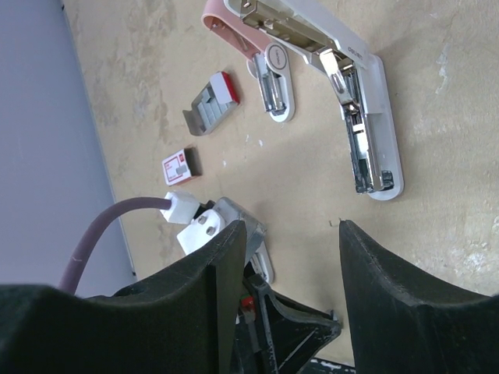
In the pointing direction, the distance still to close between the jaws and the small white stapler at <297, 21> is 4.2 in.
Ignoring sideways offset, the pink-and-white mini stapler at <265, 52> is ahead of the fingertips along the gripper's axis by 7.2 in.
The lateral move that lines the hand up with the pink-and-white mini stapler at <265, 52> is 0.9 in to the left.
